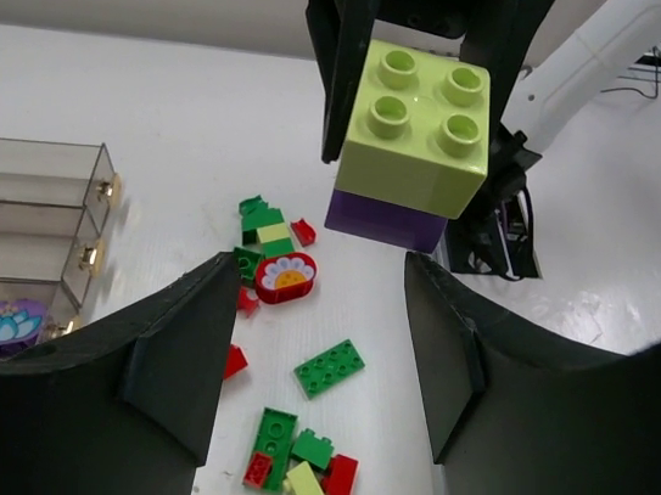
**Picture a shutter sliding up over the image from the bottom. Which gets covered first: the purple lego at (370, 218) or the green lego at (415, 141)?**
The purple lego

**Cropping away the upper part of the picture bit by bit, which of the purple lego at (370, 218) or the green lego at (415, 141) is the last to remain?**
The purple lego

